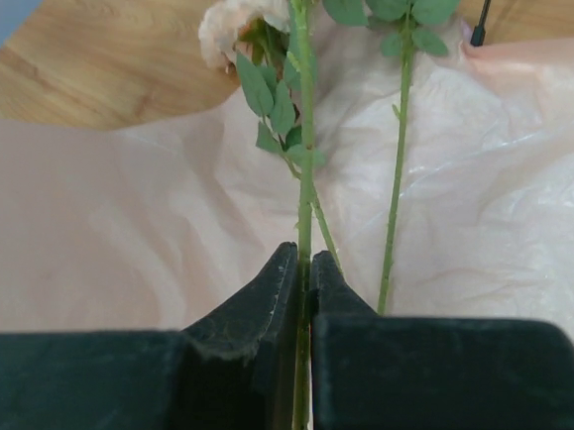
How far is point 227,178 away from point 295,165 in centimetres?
6.1

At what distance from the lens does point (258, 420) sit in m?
0.062

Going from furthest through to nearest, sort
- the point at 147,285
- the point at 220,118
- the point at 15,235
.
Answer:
the point at 220,118 > the point at 147,285 > the point at 15,235

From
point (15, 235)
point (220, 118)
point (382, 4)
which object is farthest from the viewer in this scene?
point (220, 118)

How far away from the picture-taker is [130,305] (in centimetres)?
25.3

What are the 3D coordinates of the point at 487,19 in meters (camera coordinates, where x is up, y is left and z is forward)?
(0.169, -0.173, 0.348)

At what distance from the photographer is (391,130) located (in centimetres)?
33.6

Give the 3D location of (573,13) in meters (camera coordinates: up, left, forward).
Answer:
(0.164, -0.233, 0.320)

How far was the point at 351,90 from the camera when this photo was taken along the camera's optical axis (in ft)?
1.206

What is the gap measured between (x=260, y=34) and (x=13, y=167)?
0.745 ft

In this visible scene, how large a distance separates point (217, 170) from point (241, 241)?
0.234 ft

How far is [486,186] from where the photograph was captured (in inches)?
11.54

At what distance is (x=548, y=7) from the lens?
0.330 m

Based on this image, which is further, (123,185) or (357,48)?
(357,48)

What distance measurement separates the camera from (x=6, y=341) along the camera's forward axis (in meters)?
0.036

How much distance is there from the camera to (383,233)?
12.06 inches

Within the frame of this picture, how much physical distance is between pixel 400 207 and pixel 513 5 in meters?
0.209

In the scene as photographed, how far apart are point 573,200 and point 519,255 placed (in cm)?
5.3

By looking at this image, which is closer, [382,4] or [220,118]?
[382,4]

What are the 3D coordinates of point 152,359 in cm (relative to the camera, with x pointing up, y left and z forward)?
(-1.1, 1.0, 3.4)

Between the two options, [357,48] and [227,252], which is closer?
[227,252]

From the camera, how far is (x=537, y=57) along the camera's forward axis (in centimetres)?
31.5

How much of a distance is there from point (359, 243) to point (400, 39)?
18.2 centimetres
